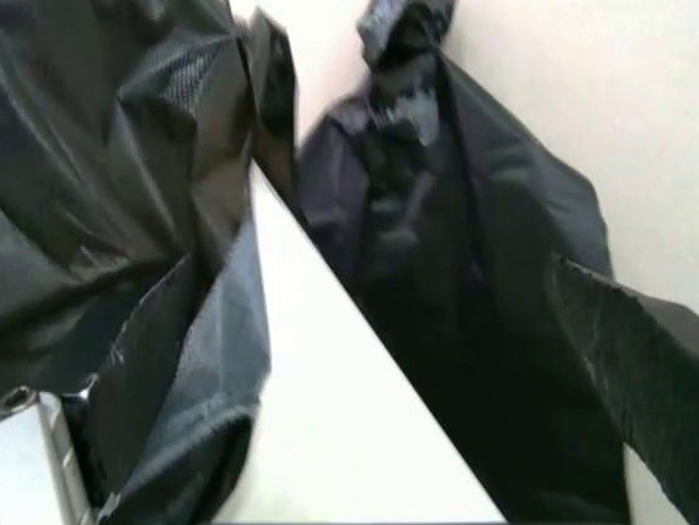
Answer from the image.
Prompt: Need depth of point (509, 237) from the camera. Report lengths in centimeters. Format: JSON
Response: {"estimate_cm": 30.7}

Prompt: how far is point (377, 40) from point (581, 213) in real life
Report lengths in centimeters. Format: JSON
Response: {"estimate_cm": 18.0}

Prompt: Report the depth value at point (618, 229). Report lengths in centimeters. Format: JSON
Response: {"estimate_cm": 32.2}

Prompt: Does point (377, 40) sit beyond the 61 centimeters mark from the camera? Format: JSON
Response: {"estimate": false}

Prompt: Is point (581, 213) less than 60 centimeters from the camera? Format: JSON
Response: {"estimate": true}

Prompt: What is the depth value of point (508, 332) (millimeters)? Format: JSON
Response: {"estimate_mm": 315}

